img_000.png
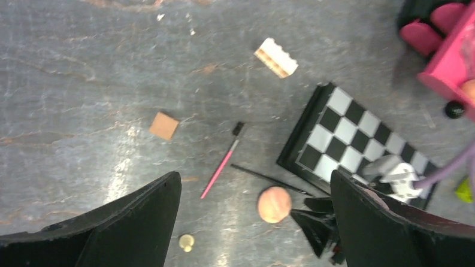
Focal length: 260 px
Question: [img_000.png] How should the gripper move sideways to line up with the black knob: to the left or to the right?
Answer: right

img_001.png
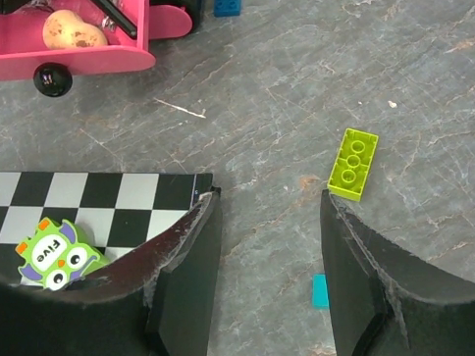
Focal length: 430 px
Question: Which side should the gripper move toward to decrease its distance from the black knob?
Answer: left

